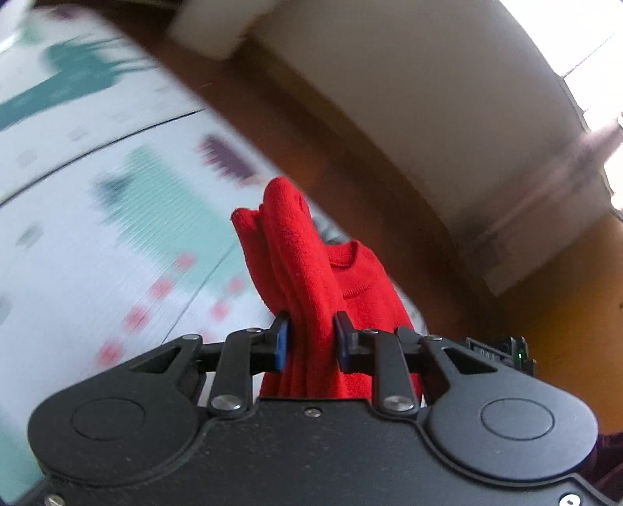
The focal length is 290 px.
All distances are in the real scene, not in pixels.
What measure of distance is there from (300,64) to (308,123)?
0.961 ft

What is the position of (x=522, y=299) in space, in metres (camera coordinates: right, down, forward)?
(1.101, 0.257, 1.221)

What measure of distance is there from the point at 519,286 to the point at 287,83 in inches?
58.51

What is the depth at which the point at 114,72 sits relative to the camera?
0.416m

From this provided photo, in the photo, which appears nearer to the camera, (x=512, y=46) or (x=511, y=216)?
(x=512, y=46)

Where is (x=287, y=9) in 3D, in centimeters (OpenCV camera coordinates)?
(-10.3, -97.8, 86.7)

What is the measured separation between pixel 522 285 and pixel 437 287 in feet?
2.259

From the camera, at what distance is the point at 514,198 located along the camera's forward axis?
3.528ft

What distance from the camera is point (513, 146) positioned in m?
0.965

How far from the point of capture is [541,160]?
0.947 meters

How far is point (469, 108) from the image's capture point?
94.7 cm

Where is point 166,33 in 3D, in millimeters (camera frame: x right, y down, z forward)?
(-496, -734, 678)

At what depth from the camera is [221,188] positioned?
0.482 metres

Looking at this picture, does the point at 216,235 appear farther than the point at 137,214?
Yes

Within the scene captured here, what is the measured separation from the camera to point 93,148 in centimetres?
31.9

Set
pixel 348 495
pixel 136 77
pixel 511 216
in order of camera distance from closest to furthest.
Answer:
1. pixel 348 495
2. pixel 136 77
3. pixel 511 216

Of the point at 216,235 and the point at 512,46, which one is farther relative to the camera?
the point at 512,46

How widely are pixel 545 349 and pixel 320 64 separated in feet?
5.063

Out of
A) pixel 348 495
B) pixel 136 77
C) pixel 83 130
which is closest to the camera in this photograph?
pixel 348 495

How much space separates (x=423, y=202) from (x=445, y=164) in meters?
0.200

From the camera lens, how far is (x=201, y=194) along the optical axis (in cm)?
44.1

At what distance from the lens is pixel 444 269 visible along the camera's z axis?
118.2 cm

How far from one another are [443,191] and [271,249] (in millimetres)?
1195
